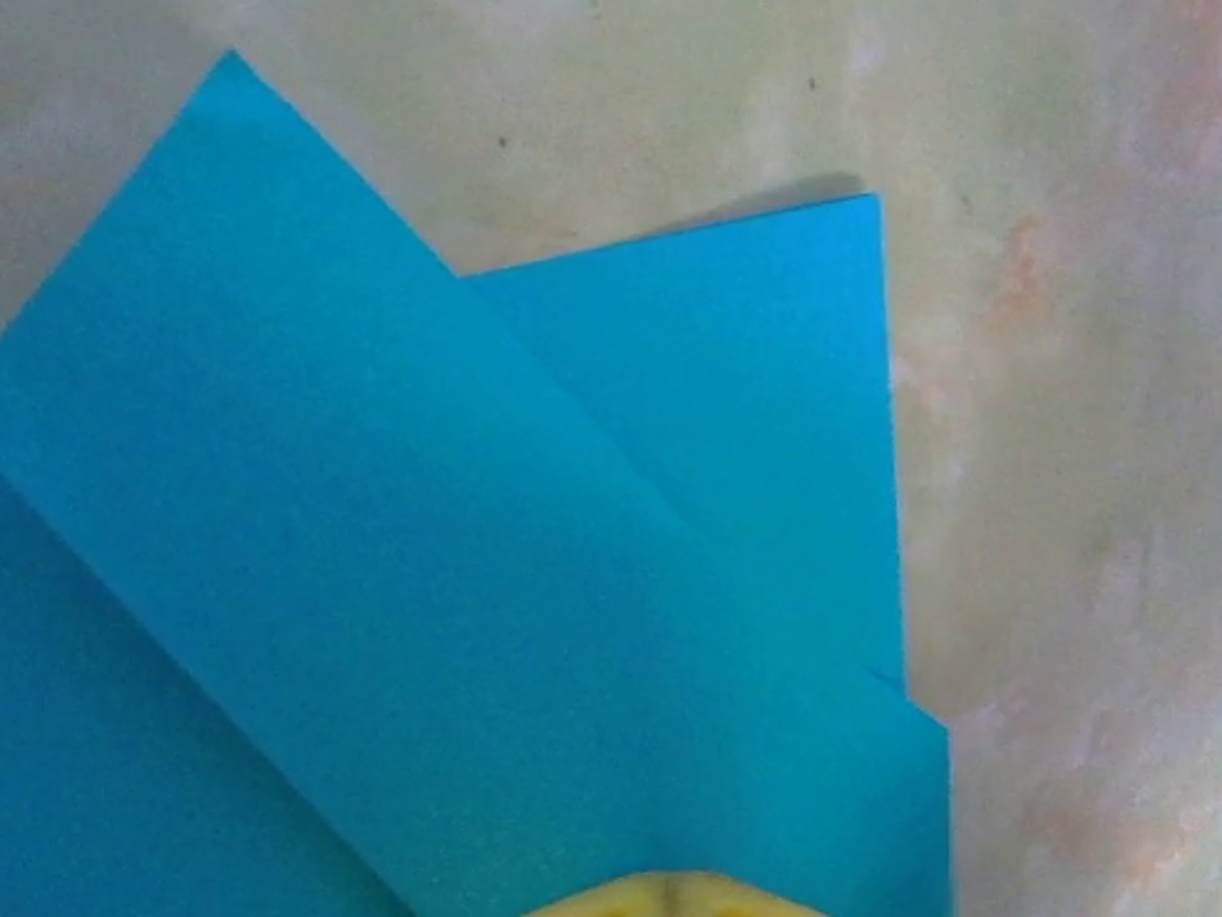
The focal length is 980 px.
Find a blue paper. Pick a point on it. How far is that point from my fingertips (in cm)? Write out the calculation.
Where the fingertips would meet: at (669, 863), depth ≈ 9.5 cm
Blue paper: at (535, 694), depth ≈ 7.8 cm
Ahead = object depth - fingertip depth = 7.8 - 9.5 = -1.7 cm
Right of the fingertips ≈ -1.1 cm
Down from the fingertips ≈ -1.9 cm
Distance = √(ahead² + right² + down²) = √((-1.7)² + (-1.1)² + (-1.9)²) = 2.8 cm
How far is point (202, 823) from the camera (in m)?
0.064
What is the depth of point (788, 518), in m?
0.094
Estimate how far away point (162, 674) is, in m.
0.060
